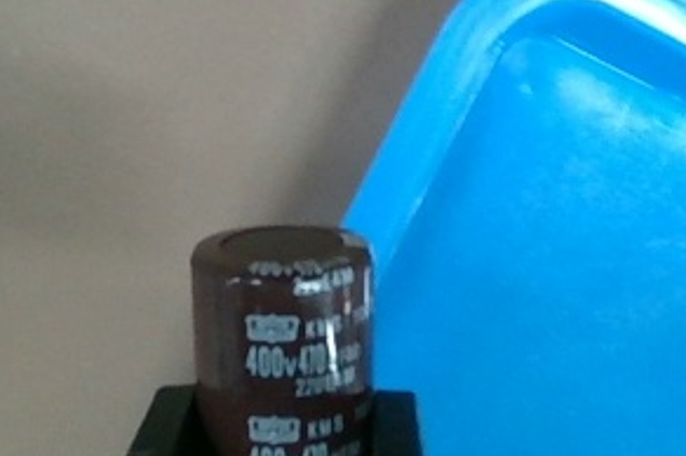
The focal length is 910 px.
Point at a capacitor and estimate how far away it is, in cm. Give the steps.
Pixel: (278, 290)
Opposite edges: (196, 387), (372, 387)
Span in the image = 372 - 196 = 176 px
Physical span ≈ 2.8 cm
Distance from the camera = focal length * physical span / span in the image = 910 * 2.8 / 176 = 14.5 cm
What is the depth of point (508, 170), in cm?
26.5
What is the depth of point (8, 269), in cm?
26.3
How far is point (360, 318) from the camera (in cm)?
14.1
